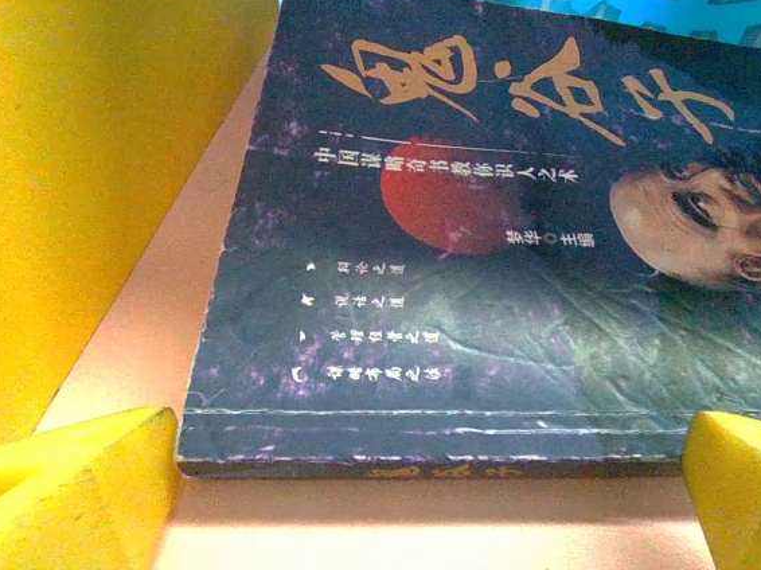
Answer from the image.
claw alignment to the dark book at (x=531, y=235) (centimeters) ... right: 2 / up: 2
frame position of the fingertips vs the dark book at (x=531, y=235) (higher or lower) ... lower
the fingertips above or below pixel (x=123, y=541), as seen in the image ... above
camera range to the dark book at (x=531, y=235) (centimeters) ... 12
